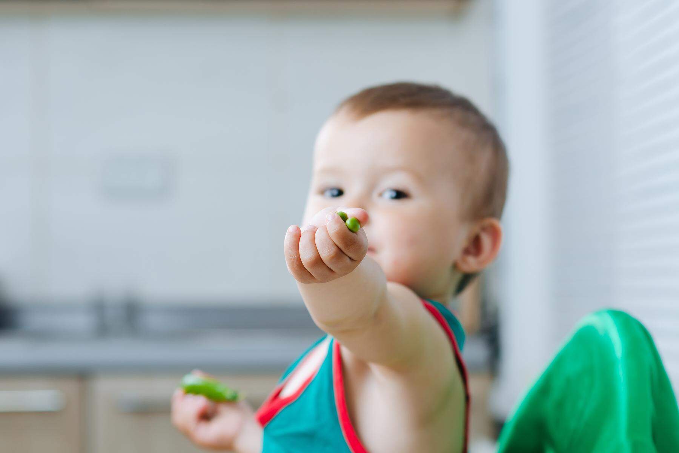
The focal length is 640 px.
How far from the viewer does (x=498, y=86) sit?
211 centimetres

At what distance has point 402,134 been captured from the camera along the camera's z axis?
1.95 ft

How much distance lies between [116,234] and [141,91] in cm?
59

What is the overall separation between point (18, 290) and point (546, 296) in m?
2.02

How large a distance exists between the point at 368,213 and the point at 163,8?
7.47ft

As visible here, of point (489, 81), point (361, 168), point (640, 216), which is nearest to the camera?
point (361, 168)

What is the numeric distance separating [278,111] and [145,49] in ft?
1.97

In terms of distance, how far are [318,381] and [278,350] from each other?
4.60 ft

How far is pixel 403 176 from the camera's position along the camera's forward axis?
58cm

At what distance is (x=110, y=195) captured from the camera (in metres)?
2.60

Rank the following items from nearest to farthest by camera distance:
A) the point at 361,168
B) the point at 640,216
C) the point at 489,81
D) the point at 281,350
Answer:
the point at 361,168 < the point at 640,216 < the point at 281,350 < the point at 489,81

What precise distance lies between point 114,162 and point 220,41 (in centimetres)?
65

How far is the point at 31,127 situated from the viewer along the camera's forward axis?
2.59 m

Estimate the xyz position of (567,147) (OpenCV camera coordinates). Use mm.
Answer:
(642, -222, 1800)

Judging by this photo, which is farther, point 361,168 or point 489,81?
point 489,81

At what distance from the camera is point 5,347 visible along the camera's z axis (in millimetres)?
1957

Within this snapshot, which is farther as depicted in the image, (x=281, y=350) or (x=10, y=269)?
(x=10, y=269)

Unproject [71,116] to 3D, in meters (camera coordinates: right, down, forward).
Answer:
(-1.09, -0.45, 2.60)

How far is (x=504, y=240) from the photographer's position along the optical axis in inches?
79.5

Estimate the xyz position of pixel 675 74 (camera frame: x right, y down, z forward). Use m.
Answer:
(0.65, -0.29, 1.23)

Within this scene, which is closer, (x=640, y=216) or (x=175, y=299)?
(x=640, y=216)

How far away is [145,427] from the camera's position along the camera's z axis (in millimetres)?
1953

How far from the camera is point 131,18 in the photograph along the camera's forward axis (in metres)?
2.61
